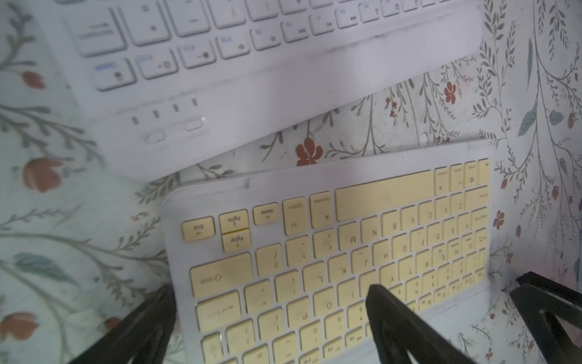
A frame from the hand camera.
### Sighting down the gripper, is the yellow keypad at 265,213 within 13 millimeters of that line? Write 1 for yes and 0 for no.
0

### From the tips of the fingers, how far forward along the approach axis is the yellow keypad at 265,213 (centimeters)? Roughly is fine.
Roughly 2 centimeters.

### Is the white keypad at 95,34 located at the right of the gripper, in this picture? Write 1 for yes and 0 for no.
0

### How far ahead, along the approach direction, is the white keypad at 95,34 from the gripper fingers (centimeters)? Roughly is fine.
Still 3 centimeters.

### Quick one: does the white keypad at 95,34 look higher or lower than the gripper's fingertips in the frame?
In the frame, the white keypad at 95,34 appears higher than the gripper's fingertips.

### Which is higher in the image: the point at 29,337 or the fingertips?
The fingertips are higher in the image.

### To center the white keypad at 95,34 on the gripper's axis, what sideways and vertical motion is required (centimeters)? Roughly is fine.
The gripper should go 7 centimeters left and 10 centimeters up.

